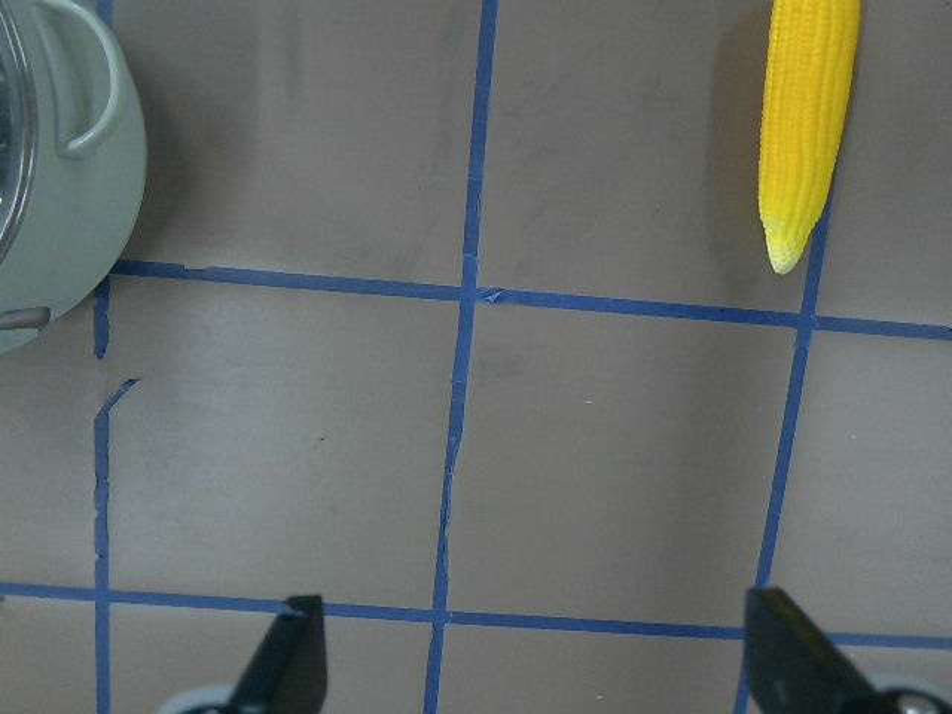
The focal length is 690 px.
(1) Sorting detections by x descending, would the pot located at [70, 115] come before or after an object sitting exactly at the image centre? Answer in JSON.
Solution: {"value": "after"}
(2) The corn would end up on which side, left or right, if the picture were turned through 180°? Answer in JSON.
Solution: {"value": "left"}
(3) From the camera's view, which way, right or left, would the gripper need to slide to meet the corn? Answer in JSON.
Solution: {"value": "right"}
